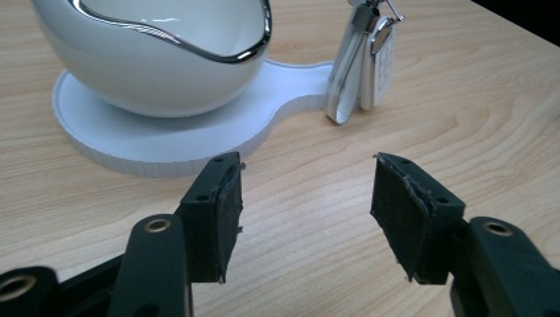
How far does the spot at [540, 218] lie from the point of view of this shot?
(A) 0.388 m
(B) 0.213 m
(C) 0.706 m
(D) 1.285 m
-> (B)
The spot at [107, 272] — depth?
(A) 0.043 m
(B) 0.063 m
(C) 0.094 m
-> (B)
Hey, which is nearer the camera, the spot at [469, 140] or the spot at [305, 157]?
(A) the spot at [469, 140]
(B) the spot at [305, 157]
-> (B)
How far into the scene is the spot at [151, 159], counting from the camera?
(A) 0.180 m
(B) 1.642 m
(C) 0.786 m
(D) 0.377 m
-> (A)
is the spot at [38, 140] further away than 0.082 m from cam
(A) Yes
(B) No
-> (A)
How far does the spot at [371, 65] lie from the point of view of this shot?
(A) 0.472 m
(B) 0.321 m
(C) 0.149 m
(D) 0.219 m
-> (D)
Length of the straight line joining the spot at [107, 272] and the spot at [151, 159]?
(A) 0.088 m
(B) 0.127 m
-> (B)
Judging from the image, how far is the spot at [38, 140] from the spot at [371, 65]?
(A) 0.243 m
(B) 0.125 m
(C) 0.471 m
(D) 0.065 m
-> (A)
